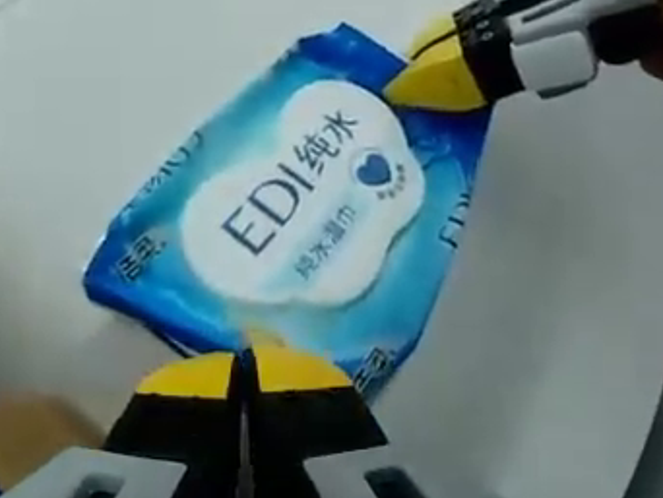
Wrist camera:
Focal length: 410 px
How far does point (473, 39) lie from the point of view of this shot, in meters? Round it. 0.14 m.
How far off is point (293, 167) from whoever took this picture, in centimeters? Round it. 16 cm.
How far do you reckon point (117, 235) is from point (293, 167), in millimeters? 72 mm.
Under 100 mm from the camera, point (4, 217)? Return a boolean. False
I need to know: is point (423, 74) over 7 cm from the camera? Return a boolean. True
